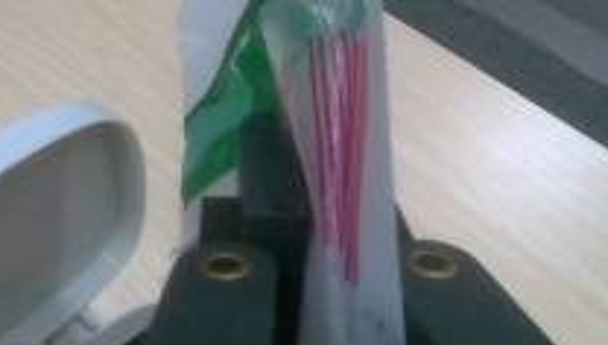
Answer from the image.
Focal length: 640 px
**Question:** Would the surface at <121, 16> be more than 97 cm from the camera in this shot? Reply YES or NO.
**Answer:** NO.

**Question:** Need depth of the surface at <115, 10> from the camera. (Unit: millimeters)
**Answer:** 446 mm.

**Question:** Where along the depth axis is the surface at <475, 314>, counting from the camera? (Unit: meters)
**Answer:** 0.069 m.

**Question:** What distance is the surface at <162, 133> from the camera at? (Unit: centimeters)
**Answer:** 38.3 cm.

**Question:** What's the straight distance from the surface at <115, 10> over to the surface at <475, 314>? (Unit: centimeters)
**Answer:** 42.9 cm.

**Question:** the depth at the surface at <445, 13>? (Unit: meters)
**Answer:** 1.685 m.

